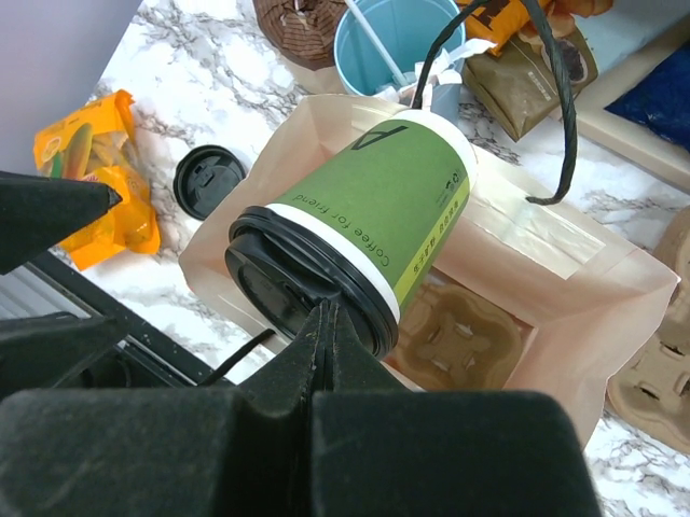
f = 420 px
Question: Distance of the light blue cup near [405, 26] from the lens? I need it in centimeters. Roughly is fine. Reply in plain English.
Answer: The light blue cup near [405, 26] appears at a camera distance of 39 centimeters.

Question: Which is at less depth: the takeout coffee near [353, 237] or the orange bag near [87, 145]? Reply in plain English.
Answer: The takeout coffee near [353, 237] and the orange bag near [87, 145] differ in depth, and the closer of them is the takeout coffee.

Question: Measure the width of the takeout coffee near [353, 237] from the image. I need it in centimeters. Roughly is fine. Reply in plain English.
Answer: In reality, the takeout coffee near [353, 237] is 7 centimeters wide.

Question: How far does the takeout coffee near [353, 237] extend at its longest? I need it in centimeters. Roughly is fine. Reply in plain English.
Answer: The longest side of the takeout coffee near [353, 237] is approximately 12 centimeters.

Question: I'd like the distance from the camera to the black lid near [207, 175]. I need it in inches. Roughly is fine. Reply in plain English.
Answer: The black lid near [207, 175] appears at a camera distance of 21 inches.

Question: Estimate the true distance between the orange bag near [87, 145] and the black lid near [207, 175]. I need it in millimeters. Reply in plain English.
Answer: The direct distance between the orange bag near [87, 145] and the black lid near [207, 175] works out to 136 millimeters.

